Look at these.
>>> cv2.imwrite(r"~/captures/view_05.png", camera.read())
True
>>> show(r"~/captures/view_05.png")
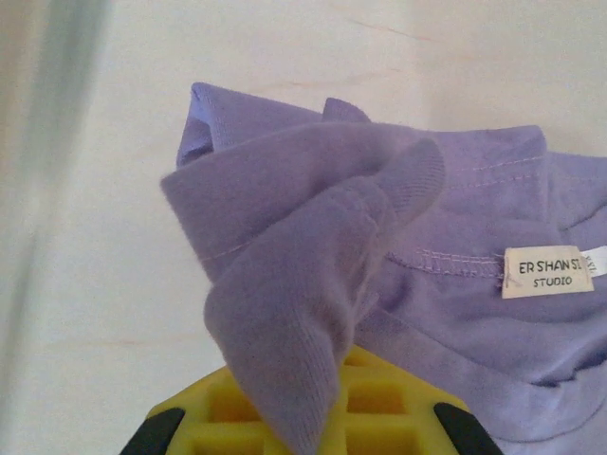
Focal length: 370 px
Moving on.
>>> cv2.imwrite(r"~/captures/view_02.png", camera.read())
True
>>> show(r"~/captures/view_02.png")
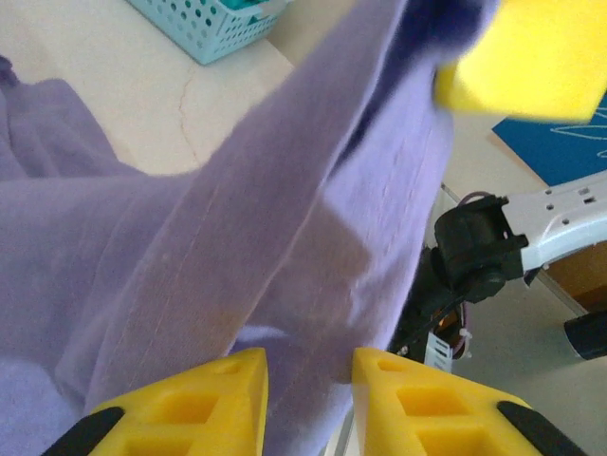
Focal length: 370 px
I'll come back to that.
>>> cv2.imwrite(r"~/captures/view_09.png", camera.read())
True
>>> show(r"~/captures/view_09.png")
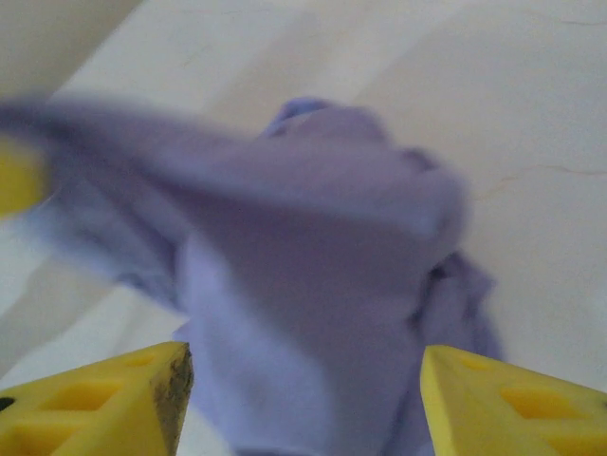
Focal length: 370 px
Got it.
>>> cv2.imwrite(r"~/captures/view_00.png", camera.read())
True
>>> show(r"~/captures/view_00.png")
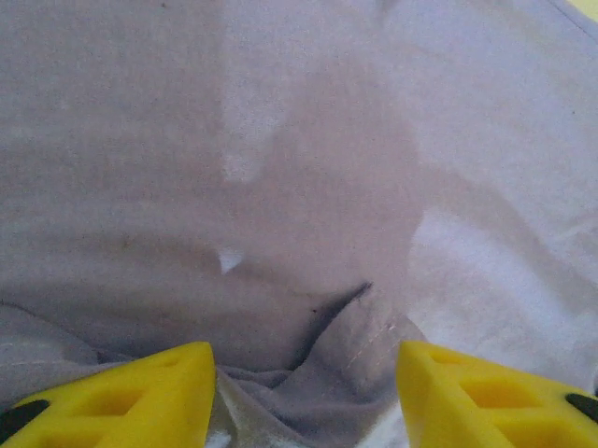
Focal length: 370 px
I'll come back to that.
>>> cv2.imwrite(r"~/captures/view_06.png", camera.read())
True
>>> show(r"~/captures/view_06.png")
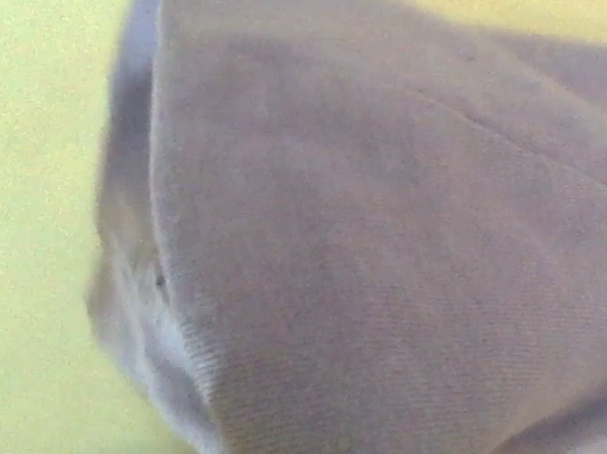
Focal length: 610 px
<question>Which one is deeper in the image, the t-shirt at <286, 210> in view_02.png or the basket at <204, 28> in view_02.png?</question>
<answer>basket</answer>
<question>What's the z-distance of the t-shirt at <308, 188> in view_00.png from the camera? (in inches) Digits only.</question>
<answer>4.8</answer>
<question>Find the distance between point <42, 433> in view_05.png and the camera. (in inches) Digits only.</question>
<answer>8.9</answer>
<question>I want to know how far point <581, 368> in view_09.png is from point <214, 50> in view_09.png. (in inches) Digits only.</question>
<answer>20.7</answer>
